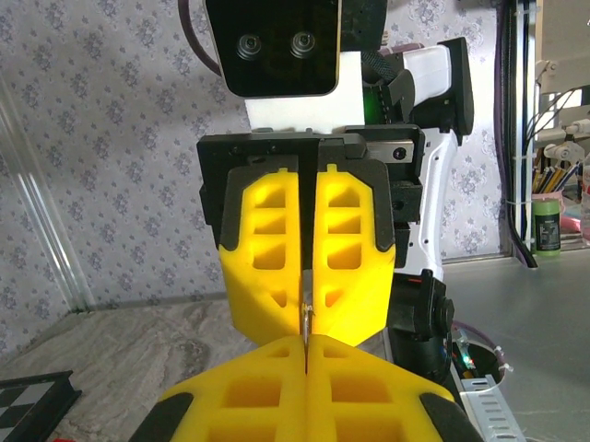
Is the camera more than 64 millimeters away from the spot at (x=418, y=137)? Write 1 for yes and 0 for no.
1
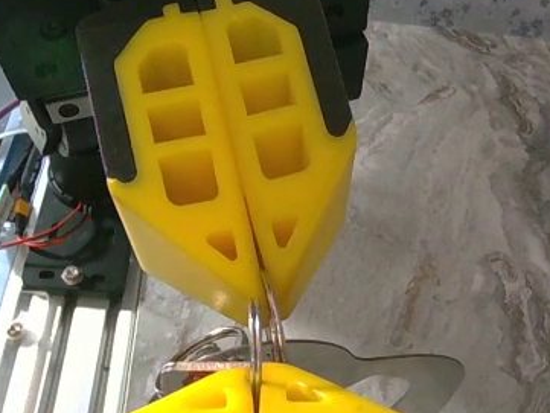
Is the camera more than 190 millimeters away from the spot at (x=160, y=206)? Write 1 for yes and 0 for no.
0
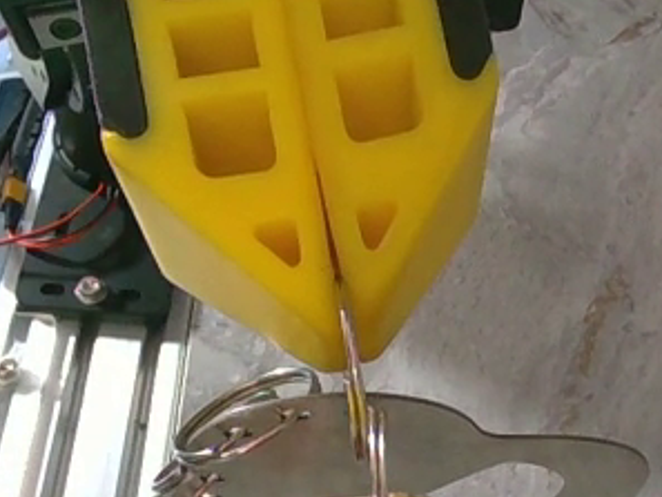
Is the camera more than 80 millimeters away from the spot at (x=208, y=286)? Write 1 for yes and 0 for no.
1
